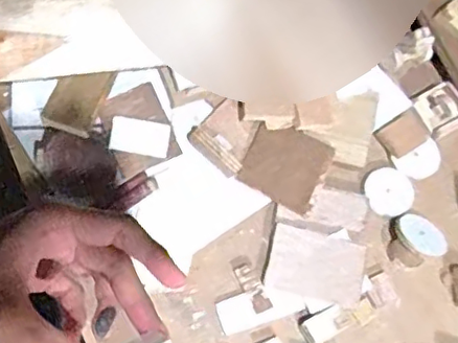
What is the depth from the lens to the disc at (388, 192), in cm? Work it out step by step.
Edges: (363, 192), (414, 192)
Real span across the view ≈ 6.0 cm
Span in pixels = 414 − 363 = 51 px
Focal length ≈ 610 px
Distance = focal length × real span ÷ span in pixels = 610 × 6.0 ÷ 51 = 71.8 cm
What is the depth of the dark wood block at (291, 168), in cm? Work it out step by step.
Edges: (248, 148), (319, 182)
Real span across the view ≈ 9.1 cm
Span in pixels = √((319 − 248)² + (182 − 148)²) = 79 px
Distance = focal length × real span ÷ span in pixels = 610 × 9.1 ÷ 79 = 70.3 cm
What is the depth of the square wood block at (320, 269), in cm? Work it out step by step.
Edges: (268, 255), (363, 278)
Real span across the view ≈ 10.9 cm
Span in pixels = √((363 − 268)² + (278 − 255)²) = 98 px
Distance = focal length × real span ÷ span in pixels = 610 × 10.9 ÷ 98 = 67.8 cm
